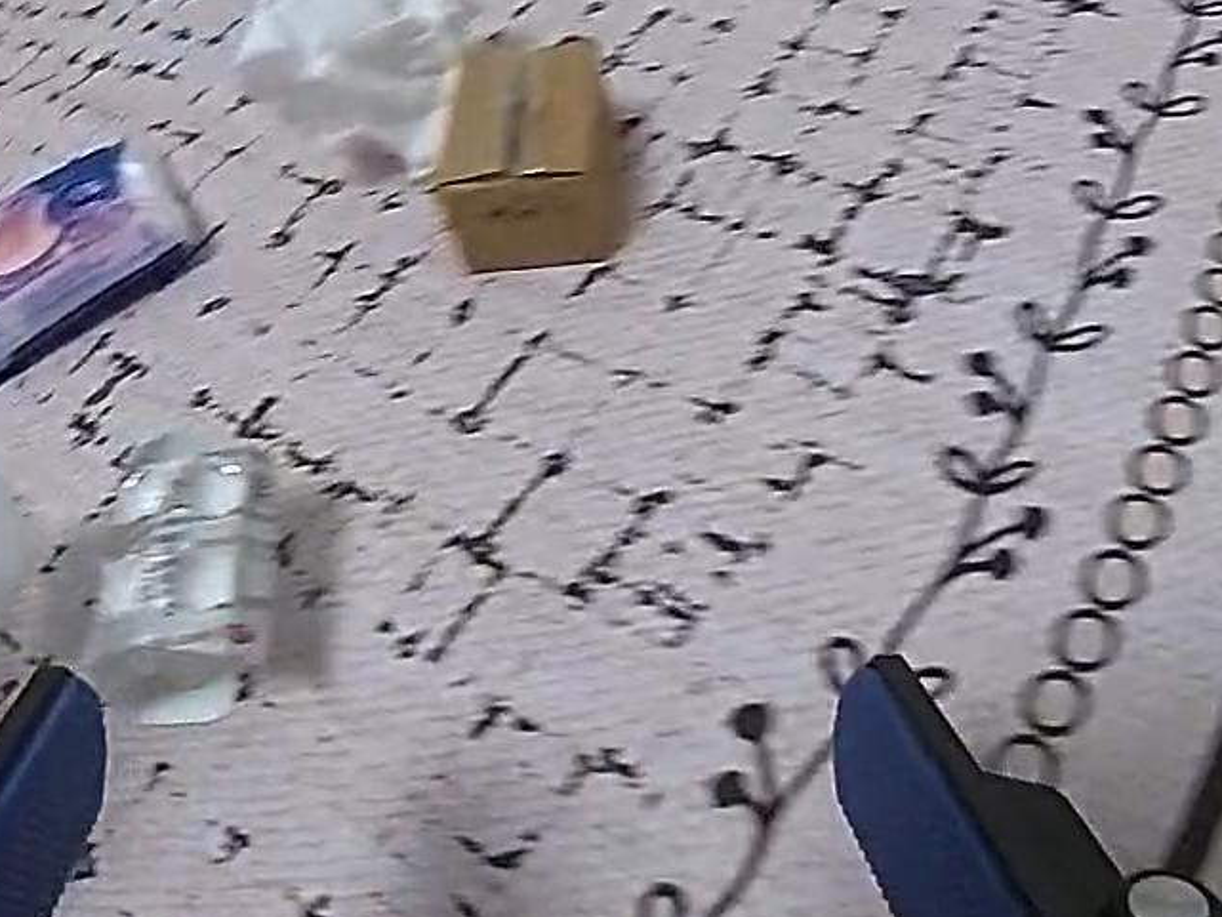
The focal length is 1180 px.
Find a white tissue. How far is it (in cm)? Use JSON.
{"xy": [349, 54], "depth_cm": 24.2}
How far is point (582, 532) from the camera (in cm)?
19.8
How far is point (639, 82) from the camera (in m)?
0.279
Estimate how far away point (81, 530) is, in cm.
23.3
